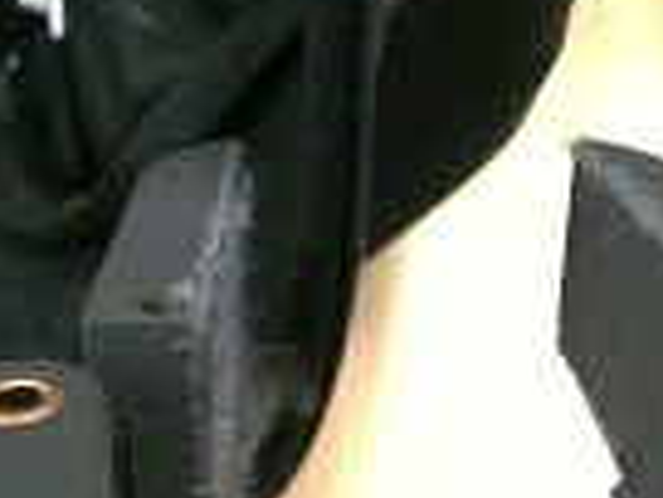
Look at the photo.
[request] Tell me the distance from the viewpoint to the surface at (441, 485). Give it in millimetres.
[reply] It's 246 millimetres away.
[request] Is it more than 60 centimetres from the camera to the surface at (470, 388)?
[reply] no
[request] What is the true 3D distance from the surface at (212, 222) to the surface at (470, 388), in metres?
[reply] Straight line: 0.179 metres.
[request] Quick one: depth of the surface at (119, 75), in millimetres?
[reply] I'd estimate 286 millimetres.
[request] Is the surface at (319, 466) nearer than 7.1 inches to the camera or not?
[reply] no
